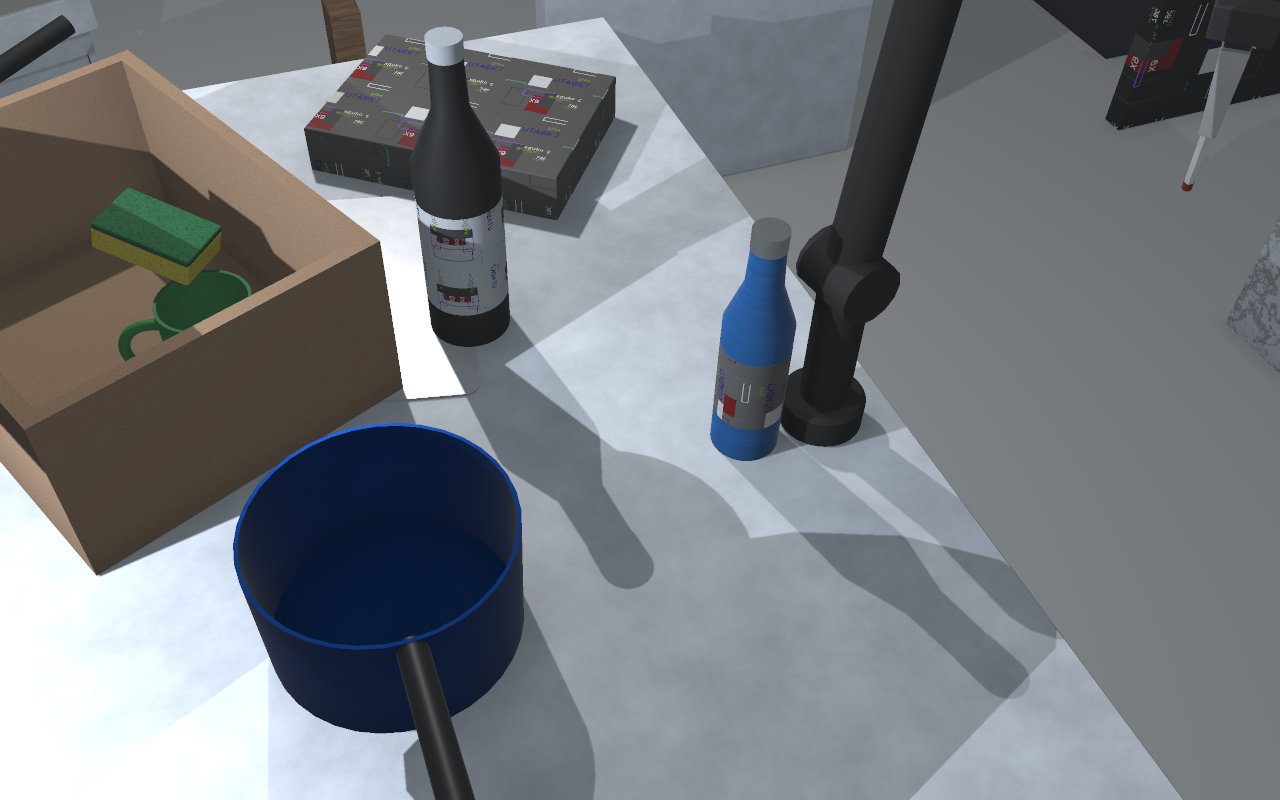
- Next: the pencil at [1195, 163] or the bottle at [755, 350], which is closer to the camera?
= bottle
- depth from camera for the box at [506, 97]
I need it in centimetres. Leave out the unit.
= 135.1
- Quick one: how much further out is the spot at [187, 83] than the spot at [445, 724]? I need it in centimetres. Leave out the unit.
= 223.5
